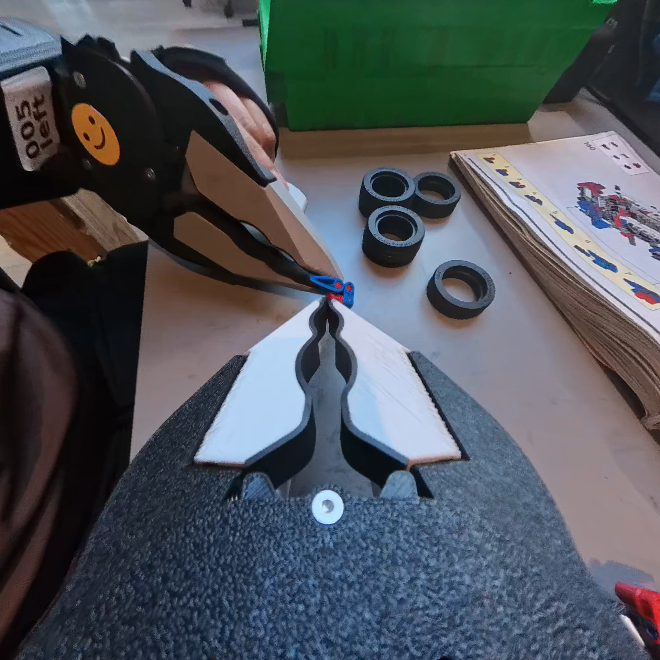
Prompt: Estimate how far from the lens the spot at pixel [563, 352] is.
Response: 7.3 inches

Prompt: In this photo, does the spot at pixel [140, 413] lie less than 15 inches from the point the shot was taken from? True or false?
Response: true

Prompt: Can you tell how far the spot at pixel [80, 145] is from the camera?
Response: 5.7 inches

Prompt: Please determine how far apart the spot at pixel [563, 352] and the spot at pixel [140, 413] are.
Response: 10.6 inches

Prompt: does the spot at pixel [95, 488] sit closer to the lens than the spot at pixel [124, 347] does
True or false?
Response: true

